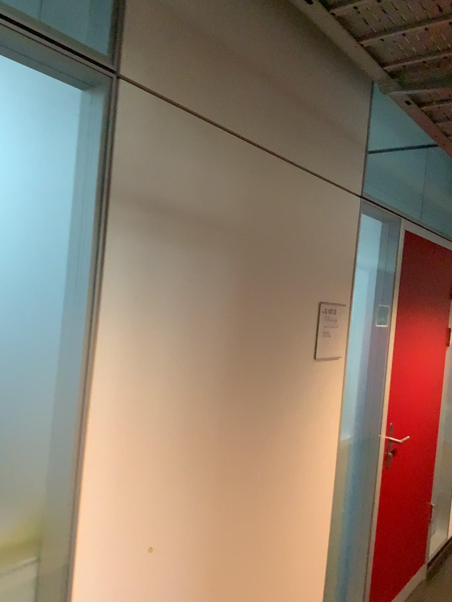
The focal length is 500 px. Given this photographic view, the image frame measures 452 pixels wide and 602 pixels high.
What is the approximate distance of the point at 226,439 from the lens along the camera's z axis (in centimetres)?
148

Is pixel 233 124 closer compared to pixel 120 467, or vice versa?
pixel 120 467

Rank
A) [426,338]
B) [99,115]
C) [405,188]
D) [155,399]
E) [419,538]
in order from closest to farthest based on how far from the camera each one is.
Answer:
[99,115]
[155,399]
[426,338]
[419,538]
[405,188]

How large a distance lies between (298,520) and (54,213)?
1421mm

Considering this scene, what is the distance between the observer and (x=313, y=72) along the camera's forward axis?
5.58ft

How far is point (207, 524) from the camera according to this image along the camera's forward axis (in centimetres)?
143

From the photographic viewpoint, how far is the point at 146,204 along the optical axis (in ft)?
3.82

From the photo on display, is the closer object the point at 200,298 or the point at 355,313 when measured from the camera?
the point at 200,298

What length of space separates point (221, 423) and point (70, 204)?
0.74 metres

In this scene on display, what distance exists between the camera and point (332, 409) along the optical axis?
2018 mm

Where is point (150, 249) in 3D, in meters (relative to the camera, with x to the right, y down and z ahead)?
(-0.18, -0.11, 1.19)

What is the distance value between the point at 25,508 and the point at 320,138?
1.45 m

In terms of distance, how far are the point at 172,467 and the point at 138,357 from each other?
331 millimetres

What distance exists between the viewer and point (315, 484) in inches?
76.7

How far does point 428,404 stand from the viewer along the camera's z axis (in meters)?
2.92

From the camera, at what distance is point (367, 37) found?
118cm

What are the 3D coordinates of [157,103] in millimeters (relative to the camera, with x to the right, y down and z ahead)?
(-157, -446, 1172)

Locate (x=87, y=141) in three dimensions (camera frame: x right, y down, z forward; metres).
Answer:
(-0.30, -0.33, 1.09)

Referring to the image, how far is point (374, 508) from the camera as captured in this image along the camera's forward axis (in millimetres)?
2496

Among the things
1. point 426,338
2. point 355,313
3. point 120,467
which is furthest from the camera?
point 426,338

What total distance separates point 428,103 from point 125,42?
3.03 feet

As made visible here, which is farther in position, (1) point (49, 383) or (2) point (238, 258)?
(2) point (238, 258)

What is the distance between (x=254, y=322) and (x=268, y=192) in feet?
1.32
